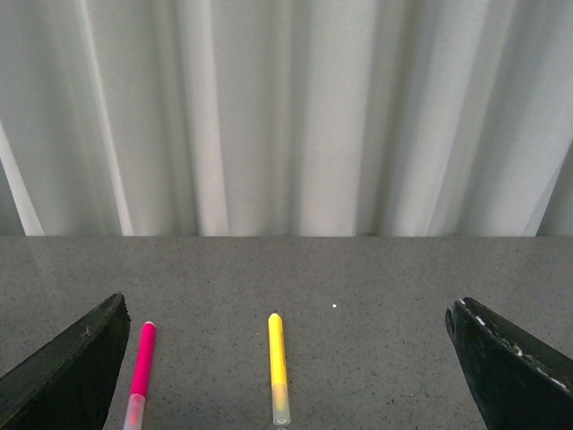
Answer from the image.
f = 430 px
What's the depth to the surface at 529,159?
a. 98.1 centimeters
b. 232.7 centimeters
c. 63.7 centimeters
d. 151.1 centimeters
c.

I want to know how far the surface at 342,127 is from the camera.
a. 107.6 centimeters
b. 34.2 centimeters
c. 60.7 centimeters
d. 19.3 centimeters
c.

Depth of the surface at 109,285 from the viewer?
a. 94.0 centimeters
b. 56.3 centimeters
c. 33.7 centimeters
b.

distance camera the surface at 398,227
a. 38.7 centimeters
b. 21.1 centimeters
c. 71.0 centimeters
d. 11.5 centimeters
c.

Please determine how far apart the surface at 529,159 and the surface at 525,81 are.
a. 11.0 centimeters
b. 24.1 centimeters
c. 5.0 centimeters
a.

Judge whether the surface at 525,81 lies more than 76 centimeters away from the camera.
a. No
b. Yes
a.

